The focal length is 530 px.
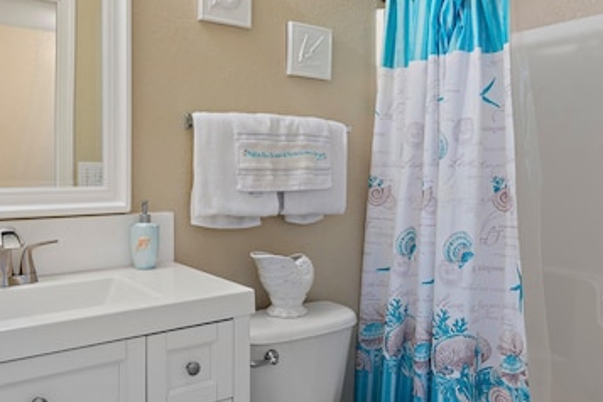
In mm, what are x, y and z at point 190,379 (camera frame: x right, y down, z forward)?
(-238, 378, 1164)

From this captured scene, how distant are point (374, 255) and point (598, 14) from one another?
1.27 m

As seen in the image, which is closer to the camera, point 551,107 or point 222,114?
point 222,114

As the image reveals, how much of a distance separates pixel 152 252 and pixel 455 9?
3.93 feet

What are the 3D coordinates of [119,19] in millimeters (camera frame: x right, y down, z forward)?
(-503, -502, 1445)

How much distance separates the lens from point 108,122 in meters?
1.46

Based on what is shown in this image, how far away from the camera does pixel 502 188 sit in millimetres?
1610

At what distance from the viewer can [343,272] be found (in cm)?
203

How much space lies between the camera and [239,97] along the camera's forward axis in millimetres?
1712

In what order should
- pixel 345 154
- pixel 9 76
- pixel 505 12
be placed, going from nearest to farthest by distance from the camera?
pixel 9 76 < pixel 505 12 < pixel 345 154

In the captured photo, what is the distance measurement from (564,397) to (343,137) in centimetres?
127

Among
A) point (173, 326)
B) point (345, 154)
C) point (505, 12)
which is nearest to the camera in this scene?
point (173, 326)

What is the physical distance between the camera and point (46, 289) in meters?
1.30

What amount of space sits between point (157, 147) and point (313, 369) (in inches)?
31.4

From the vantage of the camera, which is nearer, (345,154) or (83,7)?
(83,7)

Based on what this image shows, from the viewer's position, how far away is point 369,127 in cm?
207

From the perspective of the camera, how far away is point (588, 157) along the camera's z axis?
6.56 ft

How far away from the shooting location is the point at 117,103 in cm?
146

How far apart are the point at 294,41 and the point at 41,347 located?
125 cm

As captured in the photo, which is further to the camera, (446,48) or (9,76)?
(446,48)

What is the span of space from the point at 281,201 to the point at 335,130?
32 centimetres

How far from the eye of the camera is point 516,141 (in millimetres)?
1607

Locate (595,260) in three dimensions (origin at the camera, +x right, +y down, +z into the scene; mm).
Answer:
(1090, 218, 1998)
